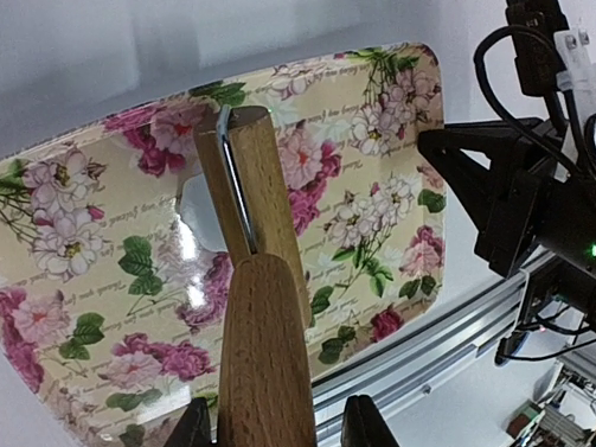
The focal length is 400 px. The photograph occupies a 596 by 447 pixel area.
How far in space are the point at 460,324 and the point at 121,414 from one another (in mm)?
321

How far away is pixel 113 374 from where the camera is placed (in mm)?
217

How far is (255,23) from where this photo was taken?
0.629 ft

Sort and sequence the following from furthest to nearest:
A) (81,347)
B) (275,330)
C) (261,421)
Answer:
1. (81,347)
2. (275,330)
3. (261,421)

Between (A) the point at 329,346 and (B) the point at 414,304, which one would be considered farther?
(B) the point at 414,304

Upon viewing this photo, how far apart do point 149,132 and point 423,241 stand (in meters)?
0.224

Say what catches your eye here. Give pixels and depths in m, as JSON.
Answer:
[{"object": "wooden rolling pin", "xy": [257, 200], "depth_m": 0.142}, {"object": "floral tray", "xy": [377, 229], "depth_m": 0.282}]

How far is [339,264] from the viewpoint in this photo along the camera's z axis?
0.274 m

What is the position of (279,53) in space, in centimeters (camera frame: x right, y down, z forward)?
(-1.0, -9.1, 20.4)

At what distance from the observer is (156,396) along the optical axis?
0.240m

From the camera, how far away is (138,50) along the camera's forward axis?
168 mm

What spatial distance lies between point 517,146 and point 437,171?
74 mm

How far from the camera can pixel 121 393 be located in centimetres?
22.5

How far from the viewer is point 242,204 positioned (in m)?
0.140

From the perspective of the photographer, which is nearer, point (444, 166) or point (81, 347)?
point (81, 347)

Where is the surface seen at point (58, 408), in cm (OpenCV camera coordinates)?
(-14.8, 11.7, 20.4)

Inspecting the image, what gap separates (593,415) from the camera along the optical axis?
2.175 metres

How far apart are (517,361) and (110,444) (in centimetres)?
55.4
